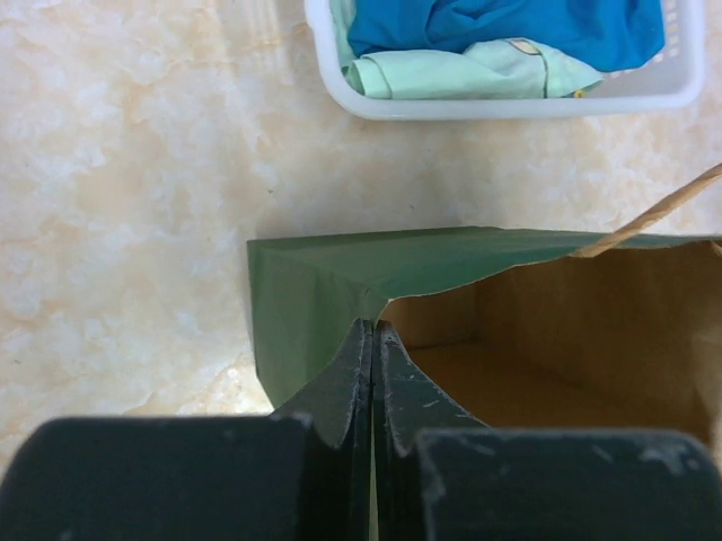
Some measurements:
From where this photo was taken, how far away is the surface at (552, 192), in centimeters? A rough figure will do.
It's roughly 50 cm from the lens.
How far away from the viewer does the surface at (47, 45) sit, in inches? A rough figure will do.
Looks like 14 in.
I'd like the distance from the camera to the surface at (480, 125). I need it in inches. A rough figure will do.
Estimated at 19 in.
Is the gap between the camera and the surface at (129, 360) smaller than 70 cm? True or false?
true
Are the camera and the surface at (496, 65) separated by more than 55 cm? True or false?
false
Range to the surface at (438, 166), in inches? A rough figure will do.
About 18 in from the camera.
